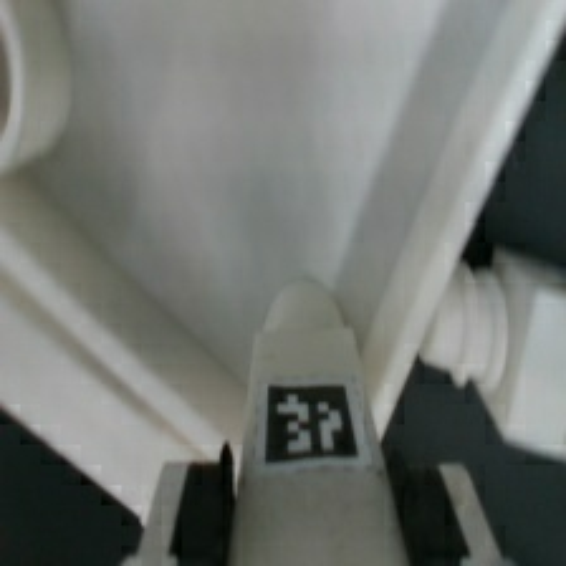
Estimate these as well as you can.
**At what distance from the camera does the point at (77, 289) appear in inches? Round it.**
The distance between the lens and the point at (77, 289) is 5 in.

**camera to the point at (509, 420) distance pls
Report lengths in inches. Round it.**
The point at (509, 420) is at a depth of 5 in.

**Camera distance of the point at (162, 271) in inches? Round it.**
The distance between the camera and the point at (162, 271) comes out to 6 in.

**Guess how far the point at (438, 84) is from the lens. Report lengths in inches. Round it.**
The estimated depth of the point at (438, 84) from the camera is 5 in.

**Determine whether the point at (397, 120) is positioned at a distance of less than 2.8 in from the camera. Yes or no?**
No

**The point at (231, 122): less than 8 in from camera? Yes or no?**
Yes

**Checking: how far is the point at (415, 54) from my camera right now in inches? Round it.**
In camera coordinates, the point at (415, 54) has a depth of 5 in.

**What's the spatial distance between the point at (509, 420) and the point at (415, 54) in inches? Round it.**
The distance of the point at (509, 420) from the point at (415, 54) is about 3 in.

